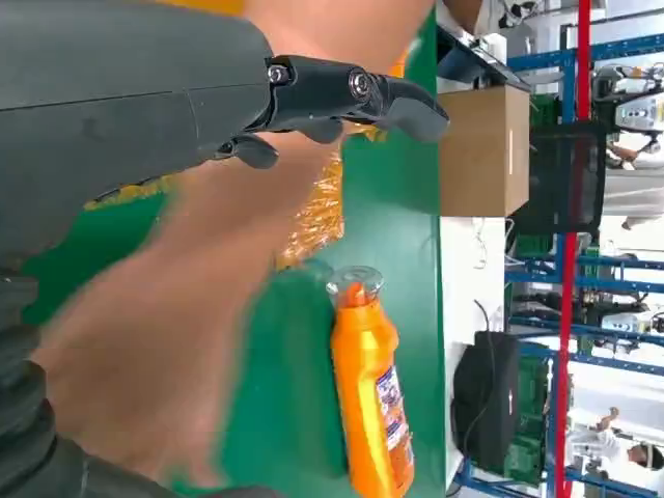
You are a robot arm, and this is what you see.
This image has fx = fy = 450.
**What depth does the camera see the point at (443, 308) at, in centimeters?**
Close to 82.5 centimeters.

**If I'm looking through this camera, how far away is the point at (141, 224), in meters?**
0.298 meters or so.

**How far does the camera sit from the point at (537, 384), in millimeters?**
The camera is 2487 millimeters from the point at (537, 384).

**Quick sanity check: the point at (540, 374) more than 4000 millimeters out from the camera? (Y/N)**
N

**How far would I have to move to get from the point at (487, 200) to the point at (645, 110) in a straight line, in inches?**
130.7 inches

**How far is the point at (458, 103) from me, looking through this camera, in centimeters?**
It's about 73.6 centimeters away.

